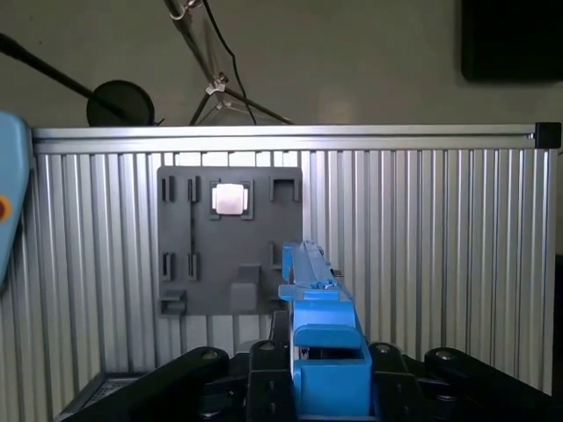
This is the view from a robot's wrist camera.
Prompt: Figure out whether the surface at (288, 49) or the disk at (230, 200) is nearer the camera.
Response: disk at (230, 200)

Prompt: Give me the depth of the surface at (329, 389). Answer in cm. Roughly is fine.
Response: 10

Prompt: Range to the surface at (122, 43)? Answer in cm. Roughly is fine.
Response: 126

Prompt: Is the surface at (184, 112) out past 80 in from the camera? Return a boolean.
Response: false

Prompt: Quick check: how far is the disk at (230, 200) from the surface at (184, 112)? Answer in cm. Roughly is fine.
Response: 92

